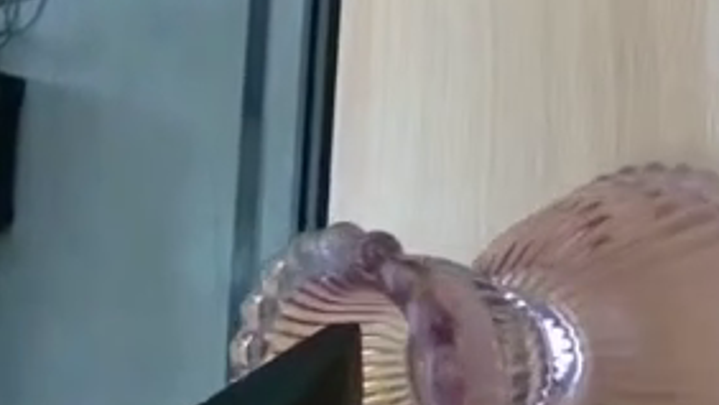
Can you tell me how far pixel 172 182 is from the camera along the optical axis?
6.829 ft

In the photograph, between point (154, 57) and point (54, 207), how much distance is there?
0.573m

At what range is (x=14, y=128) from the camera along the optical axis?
2659mm

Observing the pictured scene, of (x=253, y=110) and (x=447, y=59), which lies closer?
(x=447, y=59)

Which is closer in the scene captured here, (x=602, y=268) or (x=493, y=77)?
(x=602, y=268)

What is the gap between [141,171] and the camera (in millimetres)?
2177

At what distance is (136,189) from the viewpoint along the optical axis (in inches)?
86.08

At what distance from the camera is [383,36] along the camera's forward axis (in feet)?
0.739

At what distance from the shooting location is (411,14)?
0.220m

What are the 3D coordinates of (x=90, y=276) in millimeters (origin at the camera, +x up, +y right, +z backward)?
(-196, -696, -2294)

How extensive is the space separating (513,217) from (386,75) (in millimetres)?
57

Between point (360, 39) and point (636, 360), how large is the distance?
126 millimetres

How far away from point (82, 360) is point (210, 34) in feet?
3.025

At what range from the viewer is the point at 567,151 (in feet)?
0.604

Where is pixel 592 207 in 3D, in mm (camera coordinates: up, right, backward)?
(-1, 46, -157)

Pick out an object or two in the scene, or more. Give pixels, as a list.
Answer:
- pink glass holder [523, 337]

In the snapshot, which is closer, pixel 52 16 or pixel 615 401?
pixel 615 401

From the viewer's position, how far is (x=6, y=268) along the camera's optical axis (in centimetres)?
261.9
